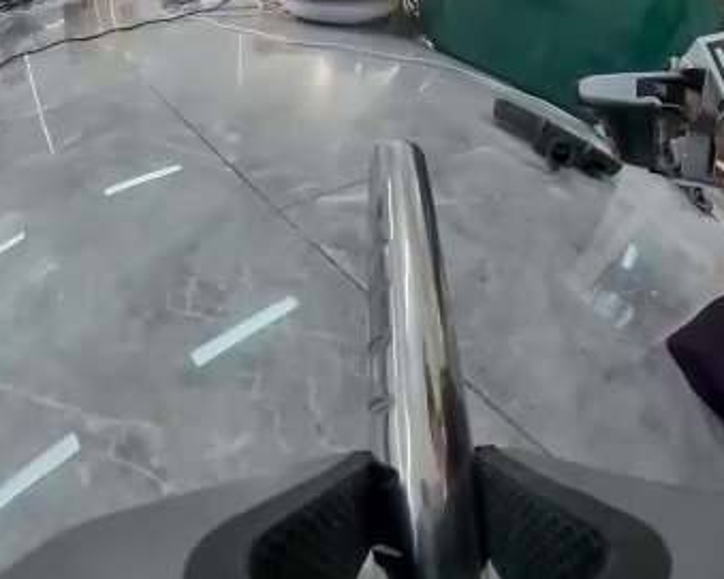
Along the viewing direction, how far away is the spot at pixel (x=522, y=310)? Reply in plain English.

Estimated at 0.235 metres.

Which lies at the greater depth: the spot at pixel (x=355, y=323) or the spot at pixel (x=562, y=75)? Reply in plain English.

The spot at pixel (x=562, y=75), I'd say.

Estimate the camera's range to the spot at pixel (x=351, y=3). Reply in plain English.

That's 0.840 metres.

Give an estimate of the distance between the spot at pixel (x=522, y=310) and the spot at pixel (x=577, y=58). Reply in plain English.

I get 0.938 metres.

